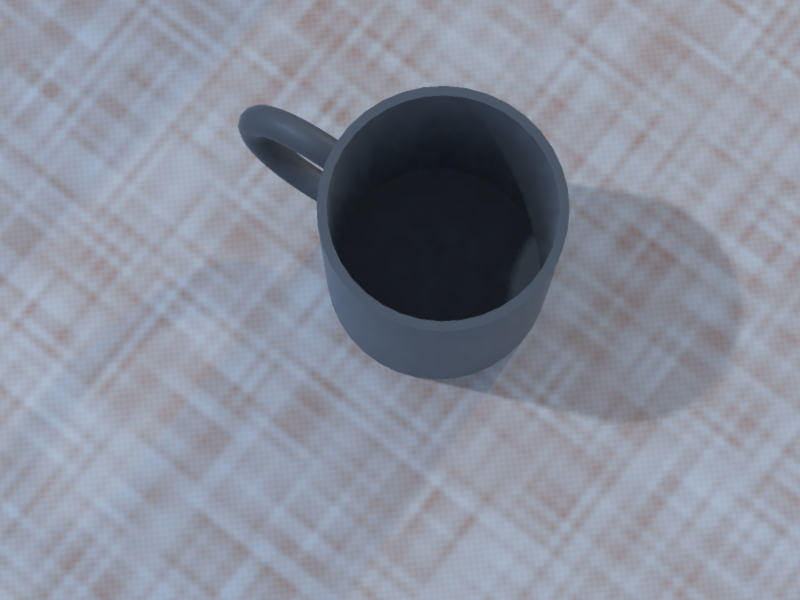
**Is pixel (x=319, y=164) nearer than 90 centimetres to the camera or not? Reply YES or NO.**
YES

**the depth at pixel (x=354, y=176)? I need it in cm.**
63.5 centimetres

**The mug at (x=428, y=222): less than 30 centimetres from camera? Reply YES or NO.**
NO

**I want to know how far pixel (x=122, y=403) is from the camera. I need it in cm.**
66.4 centimetres

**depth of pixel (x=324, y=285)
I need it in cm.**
67.2 centimetres

